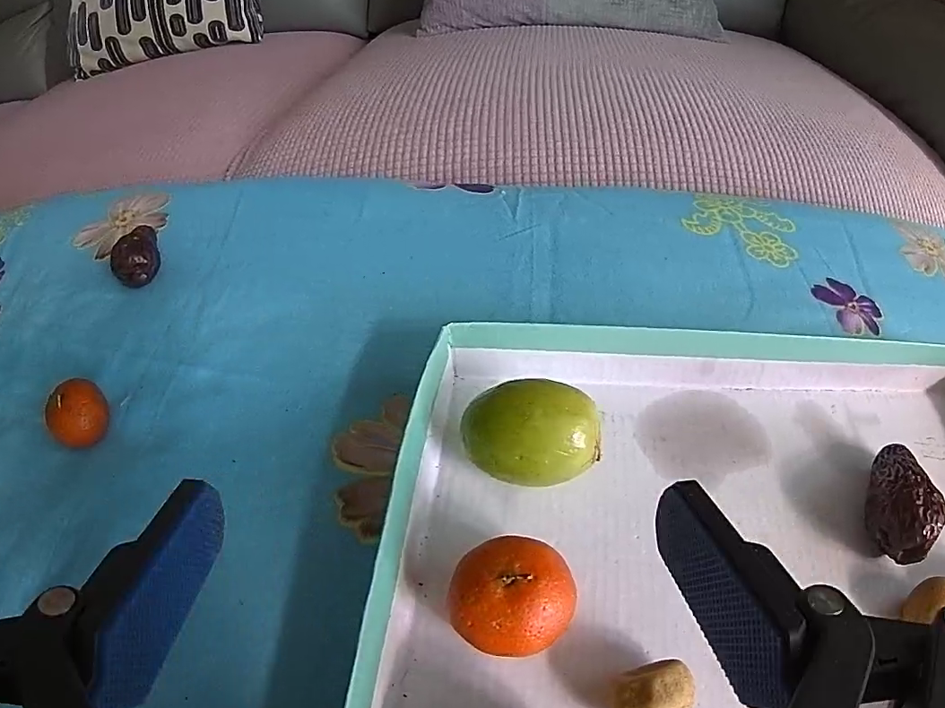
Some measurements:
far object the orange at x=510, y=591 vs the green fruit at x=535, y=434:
The green fruit.
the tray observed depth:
207 mm.
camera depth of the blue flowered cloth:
262 mm.
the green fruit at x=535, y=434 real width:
49 mm.
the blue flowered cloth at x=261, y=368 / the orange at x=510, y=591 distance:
169 mm.
